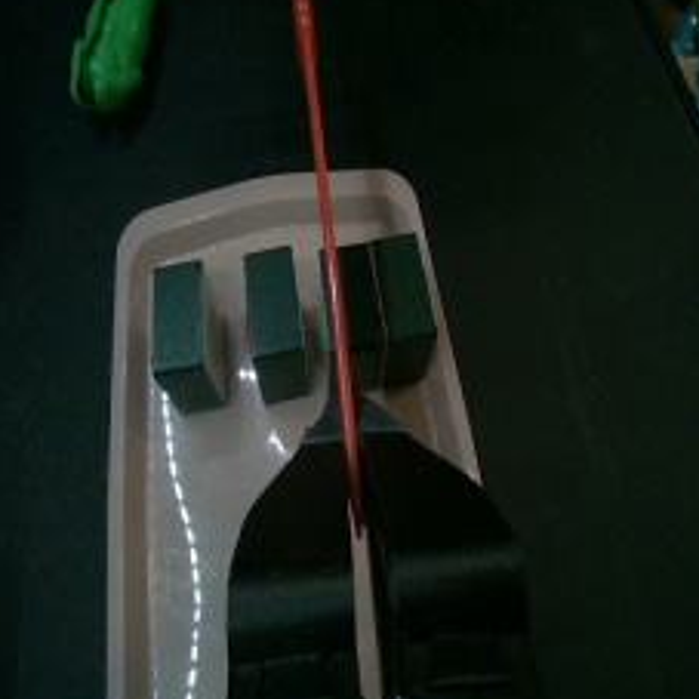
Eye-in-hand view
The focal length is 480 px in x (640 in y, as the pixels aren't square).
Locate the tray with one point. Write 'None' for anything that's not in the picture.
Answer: (173, 605)
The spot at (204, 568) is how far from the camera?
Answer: about 20.1 centimetres
